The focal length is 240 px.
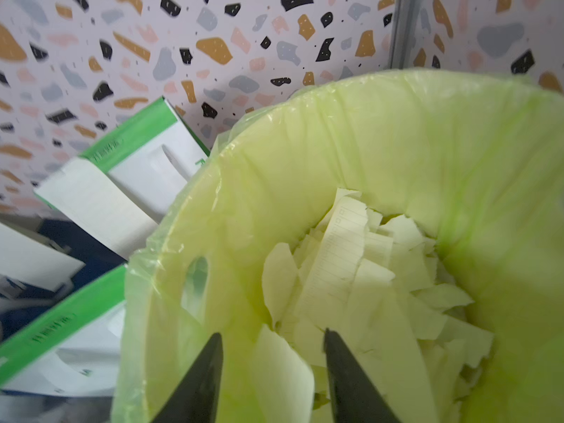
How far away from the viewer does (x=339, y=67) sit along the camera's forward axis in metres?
0.50

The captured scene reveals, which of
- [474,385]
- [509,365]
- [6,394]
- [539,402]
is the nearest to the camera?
[539,402]

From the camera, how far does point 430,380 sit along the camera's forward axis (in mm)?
233

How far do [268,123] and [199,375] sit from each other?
0.14 metres

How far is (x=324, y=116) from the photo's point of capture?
0.18 metres

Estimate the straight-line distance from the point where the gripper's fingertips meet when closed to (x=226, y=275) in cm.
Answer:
12.2

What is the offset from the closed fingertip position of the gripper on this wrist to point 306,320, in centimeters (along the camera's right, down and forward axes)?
(2.9, 6.1, 16.4)

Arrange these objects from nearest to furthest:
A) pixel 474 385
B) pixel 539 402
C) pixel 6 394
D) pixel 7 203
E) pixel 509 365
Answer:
pixel 539 402 → pixel 509 365 → pixel 474 385 → pixel 6 394 → pixel 7 203

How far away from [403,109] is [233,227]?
15.1 cm

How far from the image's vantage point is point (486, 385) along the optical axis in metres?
0.22

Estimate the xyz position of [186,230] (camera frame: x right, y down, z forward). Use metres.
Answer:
(-0.066, 0.012, 0.160)

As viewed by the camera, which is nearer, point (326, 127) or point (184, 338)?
point (184, 338)

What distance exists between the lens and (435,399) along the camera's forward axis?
0.23 m

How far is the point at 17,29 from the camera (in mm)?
338

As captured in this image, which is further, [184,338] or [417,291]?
[417,291]

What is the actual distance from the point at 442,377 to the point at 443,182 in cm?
17.5

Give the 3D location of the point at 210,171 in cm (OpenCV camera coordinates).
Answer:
(-5.0, -2.6, 16.3)

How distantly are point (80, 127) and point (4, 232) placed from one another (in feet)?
0.89

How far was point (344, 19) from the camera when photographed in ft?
1.38

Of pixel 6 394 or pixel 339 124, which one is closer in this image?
pixel 339 124

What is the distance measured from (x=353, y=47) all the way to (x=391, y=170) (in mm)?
360

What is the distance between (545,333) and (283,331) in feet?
0.68

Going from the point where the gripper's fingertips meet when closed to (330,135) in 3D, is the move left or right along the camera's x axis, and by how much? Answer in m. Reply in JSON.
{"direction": "right", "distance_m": 0.042}

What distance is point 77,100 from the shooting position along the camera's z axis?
1.451ft

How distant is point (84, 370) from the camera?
0.738 ft

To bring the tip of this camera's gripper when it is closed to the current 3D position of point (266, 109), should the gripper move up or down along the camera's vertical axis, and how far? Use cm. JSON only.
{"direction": "up", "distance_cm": 11.8}

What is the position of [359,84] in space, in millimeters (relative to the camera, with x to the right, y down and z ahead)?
(51, -79, 159)
